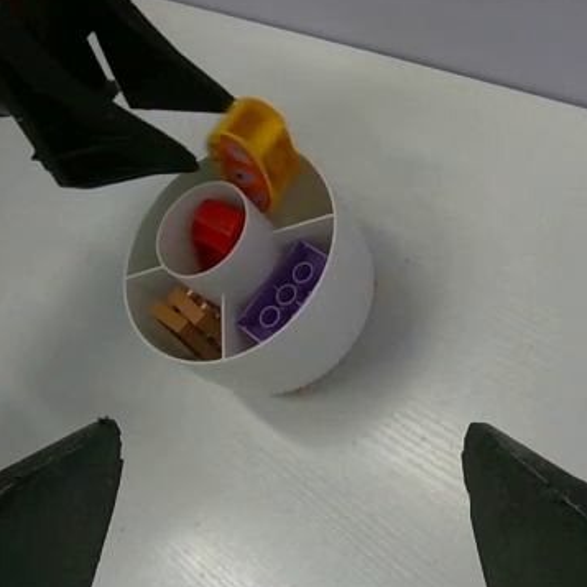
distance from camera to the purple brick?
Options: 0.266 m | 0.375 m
0.375 m
